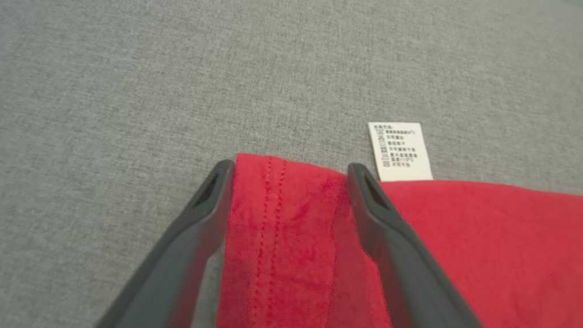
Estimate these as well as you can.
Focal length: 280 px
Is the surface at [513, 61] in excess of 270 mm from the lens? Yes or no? No
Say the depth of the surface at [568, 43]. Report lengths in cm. 18.5 cm
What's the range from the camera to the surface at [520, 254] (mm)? 115 mm
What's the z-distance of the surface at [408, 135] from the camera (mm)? 128 mm
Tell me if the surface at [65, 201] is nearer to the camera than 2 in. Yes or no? No
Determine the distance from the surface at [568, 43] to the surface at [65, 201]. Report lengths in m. 0.301 m
